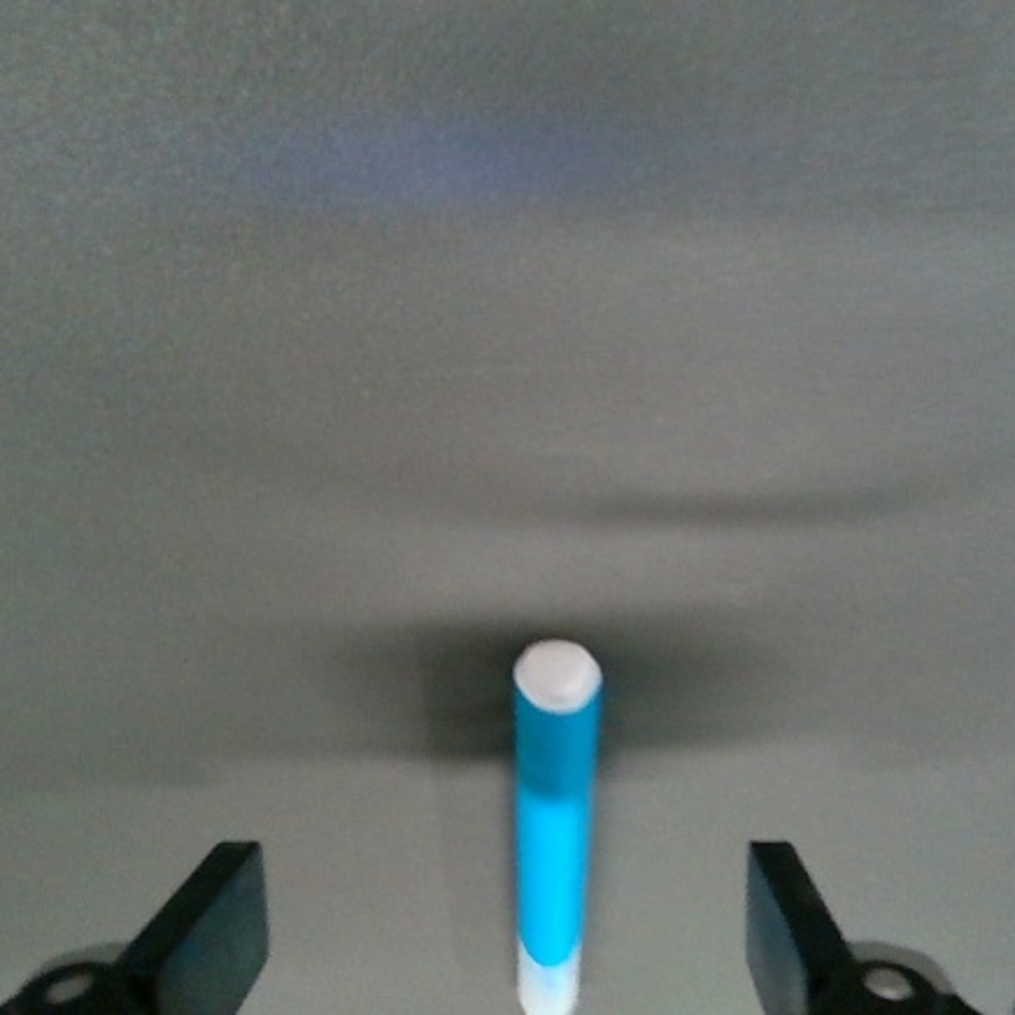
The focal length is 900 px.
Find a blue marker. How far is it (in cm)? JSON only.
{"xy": [557, 836], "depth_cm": 17.5}
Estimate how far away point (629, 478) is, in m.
0.143
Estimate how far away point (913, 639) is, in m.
0.167
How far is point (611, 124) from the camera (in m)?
0.111
